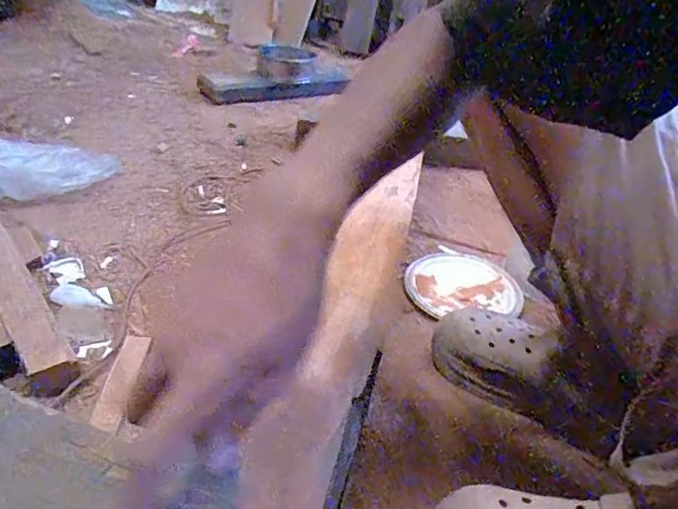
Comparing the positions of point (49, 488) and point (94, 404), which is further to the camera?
point (94, 404)

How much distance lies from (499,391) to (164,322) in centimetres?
43.7

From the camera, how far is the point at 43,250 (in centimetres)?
72.7

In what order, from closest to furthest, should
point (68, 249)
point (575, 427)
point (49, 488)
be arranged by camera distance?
point (49, 488), point (575, 427), point (68, 249)

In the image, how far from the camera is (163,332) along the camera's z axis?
0.654 meters

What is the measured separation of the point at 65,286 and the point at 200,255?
0.207 meters

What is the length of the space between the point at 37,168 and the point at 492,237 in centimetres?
90.2

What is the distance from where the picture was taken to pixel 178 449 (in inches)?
18.02

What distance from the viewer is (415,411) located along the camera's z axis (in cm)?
59.7

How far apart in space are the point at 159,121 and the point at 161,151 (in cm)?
44.4

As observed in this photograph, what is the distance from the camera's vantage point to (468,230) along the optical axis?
983mm

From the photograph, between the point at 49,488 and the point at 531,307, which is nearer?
the point at 49,488

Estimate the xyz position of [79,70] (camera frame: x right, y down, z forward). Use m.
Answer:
(-0.699, -0.494, 1.283)

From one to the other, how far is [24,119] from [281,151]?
0.677 metres

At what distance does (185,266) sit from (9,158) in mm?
467

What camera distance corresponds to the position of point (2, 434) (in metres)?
0.412

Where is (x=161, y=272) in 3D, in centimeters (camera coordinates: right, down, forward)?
(-27.5, 2.8, 74.7)

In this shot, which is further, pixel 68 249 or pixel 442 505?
pixel 68 249

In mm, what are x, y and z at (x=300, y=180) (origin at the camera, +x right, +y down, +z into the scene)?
(-80, -151, 1000)

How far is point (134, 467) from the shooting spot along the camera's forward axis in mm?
416

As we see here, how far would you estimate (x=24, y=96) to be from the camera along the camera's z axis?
4.189 ft

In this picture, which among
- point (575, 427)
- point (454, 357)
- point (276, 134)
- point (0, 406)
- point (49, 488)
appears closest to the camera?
point (49, 488)

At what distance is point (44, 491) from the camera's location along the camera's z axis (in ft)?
1.259
